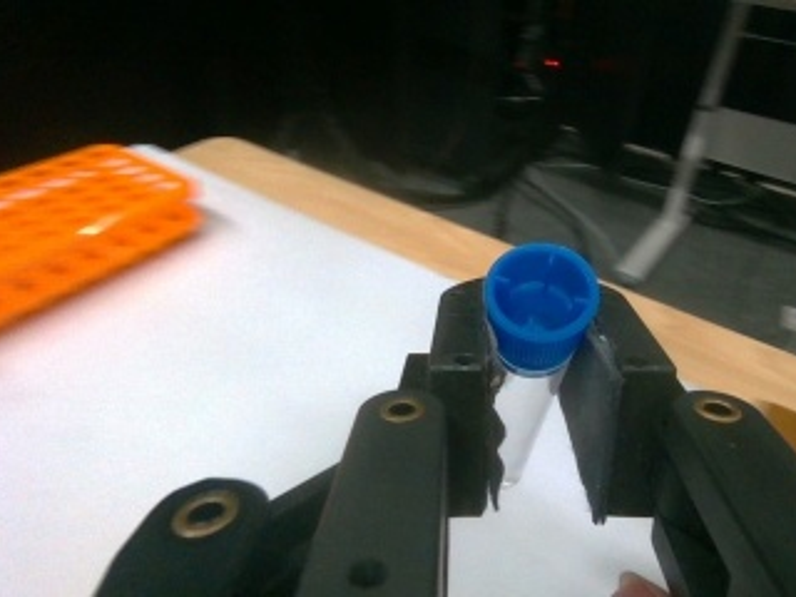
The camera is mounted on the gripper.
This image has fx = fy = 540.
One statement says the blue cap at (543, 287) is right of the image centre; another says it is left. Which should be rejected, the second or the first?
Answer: the second
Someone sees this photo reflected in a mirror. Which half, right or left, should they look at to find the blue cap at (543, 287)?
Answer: left
